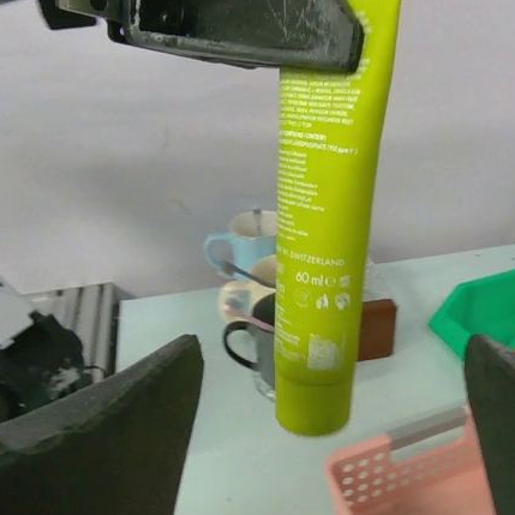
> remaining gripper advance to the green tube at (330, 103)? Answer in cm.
About 5.3 centimetres
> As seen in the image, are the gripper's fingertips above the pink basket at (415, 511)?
Yep
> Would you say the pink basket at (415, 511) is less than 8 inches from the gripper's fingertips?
Nope
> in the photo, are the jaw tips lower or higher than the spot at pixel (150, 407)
Higher
